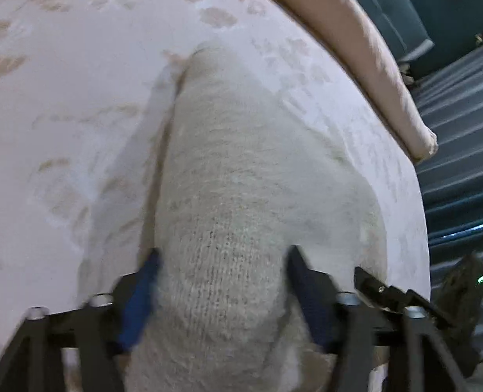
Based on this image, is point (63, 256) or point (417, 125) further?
point (417, 125)

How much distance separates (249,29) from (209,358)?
15.94 inches

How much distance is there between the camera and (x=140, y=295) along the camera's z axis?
8.1 centimetres

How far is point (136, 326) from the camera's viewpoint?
0.072 metres

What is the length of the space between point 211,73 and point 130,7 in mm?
139

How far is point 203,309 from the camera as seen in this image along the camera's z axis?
0.302 ft

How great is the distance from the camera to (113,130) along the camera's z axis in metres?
0.137

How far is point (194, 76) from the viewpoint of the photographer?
16.9cm

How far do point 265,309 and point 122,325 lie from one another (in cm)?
6.2

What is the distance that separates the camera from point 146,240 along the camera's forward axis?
132 mm

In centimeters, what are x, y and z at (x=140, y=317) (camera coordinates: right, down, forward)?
(-3.7, 4.6, 7.7)

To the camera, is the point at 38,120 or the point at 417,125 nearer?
the point at 38,120

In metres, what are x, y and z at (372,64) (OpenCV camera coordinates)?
(0.436, -0.424, 0.614)

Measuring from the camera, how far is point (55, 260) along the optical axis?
0.309 ft

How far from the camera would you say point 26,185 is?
92 millimetres

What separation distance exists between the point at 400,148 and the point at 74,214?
1.122 meters
